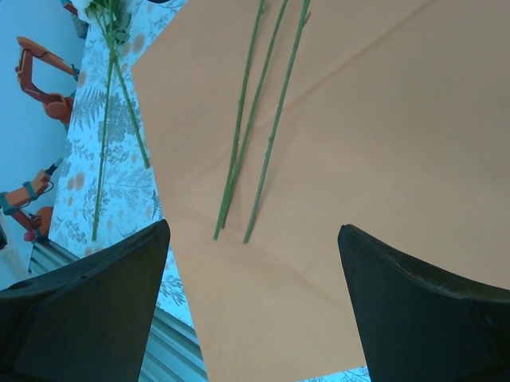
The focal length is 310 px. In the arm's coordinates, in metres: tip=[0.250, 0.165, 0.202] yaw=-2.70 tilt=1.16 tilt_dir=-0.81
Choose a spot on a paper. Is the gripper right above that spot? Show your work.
Paper: pixel (394, 134)
Spot straight below the gripper: (372, 239)
Gap right in the image: about 0.027 m
Gap up in the image: about 0.098 m
Image right, in the arm's axes = (cos(yaw), sin(yaw)) = (cos(-2.70), sin(-2.70)) = (-0.904, -0.427)
Image up, in the arm's axes = (-sin(yaw), cos(yaw)) = (0.427, -0.904)
Move = gap right * image right + gap up * image up = 0.027 * (-0.904, -0.427) + 0.098 * (0.427, -0.904) = (0.017, -0.100) m
Goal = tip + move = (0.250, 0.165) + (0.017, -0.100) = (0.267, 0.065) m
Length of the move = sqrt(0.017^2 + (-0.100)^2) = 0.101 m
Lined up (within 0.02 m)? 0.101 >= 0.02, so no
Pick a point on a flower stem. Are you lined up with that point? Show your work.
Flower stem: pixel (304, 19)
Spot straight below the gripper: (372, 239)
Gap right in the image: about -0.059 m
Gap up in the image: about 0.259 m
Image right, in the arm's axes = (cos(yaw), sin(yaw)) = (cos(-2.70), sin(-2.70)) = (-0.904, -0.427)
Image up, in the arm's axes = (-sin(yaw), cos(yaw)) = (0.427, -0.904)
Move = gap right * image right + gap up * image up = -0.059 * (-0.904, -0.427) + 0.259 * (0.427, -0.904) = (0.164, -0.209) m
Goal = tip + move = (0.250, 0.165) + (0.164, -0.209) = (0.414, -0.044) m
Length of the move = sqrt(0.164^2 + (-0.209)^2) = 0.266 m
Lined up (within 0.02 m)? 0.266 >= 0.02, so no
